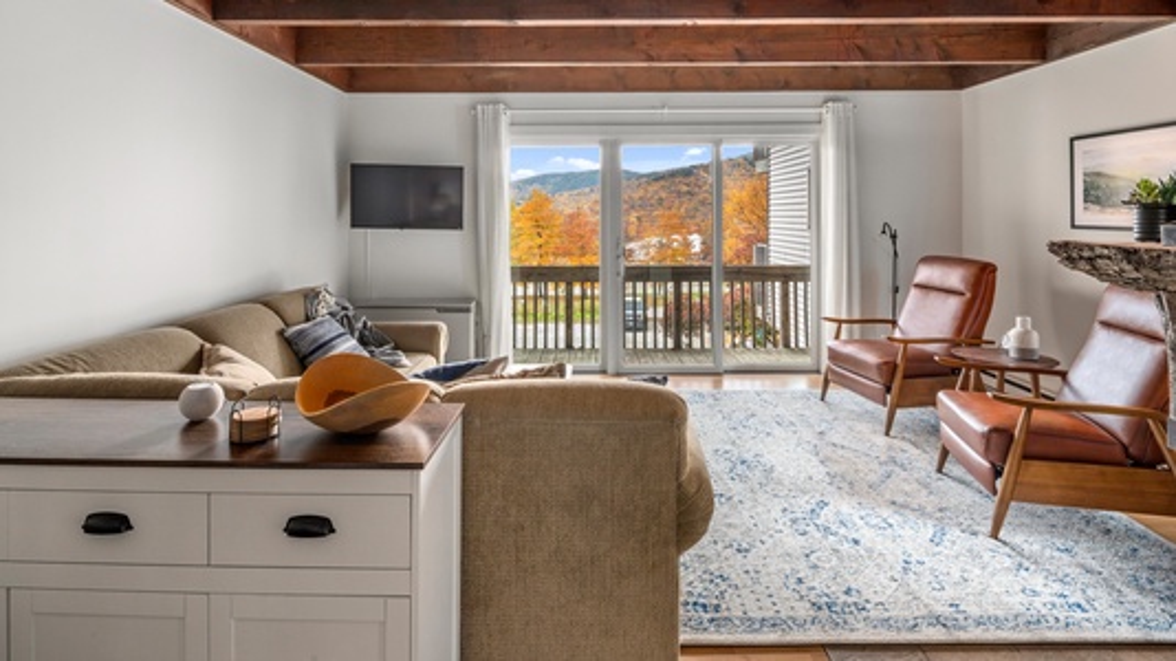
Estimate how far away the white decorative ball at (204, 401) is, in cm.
166.2
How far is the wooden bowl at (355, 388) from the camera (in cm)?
166.7
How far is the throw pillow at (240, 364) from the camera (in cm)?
298.6
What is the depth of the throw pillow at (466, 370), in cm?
281.2
